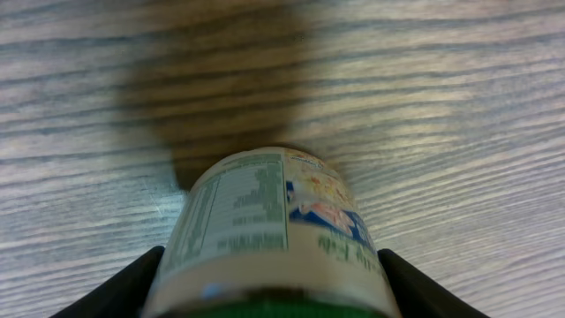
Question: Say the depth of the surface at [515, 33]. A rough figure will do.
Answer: Somewhere near 10 cm.

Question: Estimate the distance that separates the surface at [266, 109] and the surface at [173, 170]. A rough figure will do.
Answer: About 4 cm apart.

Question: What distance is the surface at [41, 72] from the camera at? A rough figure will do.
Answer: I'd say 8 cm.

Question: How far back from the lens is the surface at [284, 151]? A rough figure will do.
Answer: It's roughly 10 cm from the lens.

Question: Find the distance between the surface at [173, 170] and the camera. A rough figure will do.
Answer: Somewhere near 11 cm.

